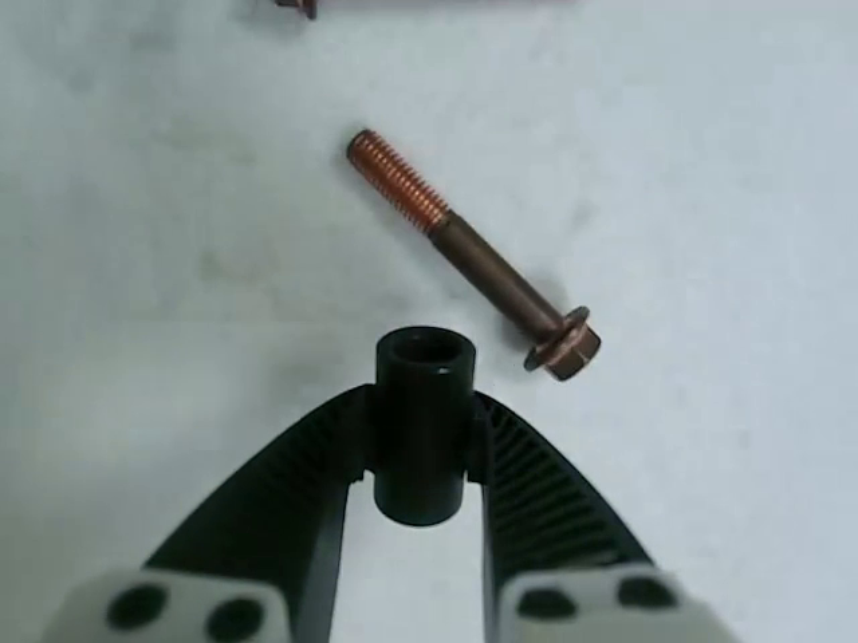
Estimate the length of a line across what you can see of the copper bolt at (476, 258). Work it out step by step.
True size ≈ 7.4 cm
Opposite edges: (355, 137), (584, 365)
Apparent size = √((584 - 355)² + (365 - 137)²) = 323 px
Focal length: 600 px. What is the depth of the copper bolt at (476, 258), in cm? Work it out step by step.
Distance = focal length × true size / apparent size = 600 × 7.4 / 323 = 13.7 cm
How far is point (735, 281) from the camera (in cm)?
15.3
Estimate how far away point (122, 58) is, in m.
0.140
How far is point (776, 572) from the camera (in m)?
0.161
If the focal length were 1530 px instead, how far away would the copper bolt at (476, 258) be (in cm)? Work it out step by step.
Distance = focal length × true size / apparent size = 1530 × 7.4 / 323 = 35.1 cm
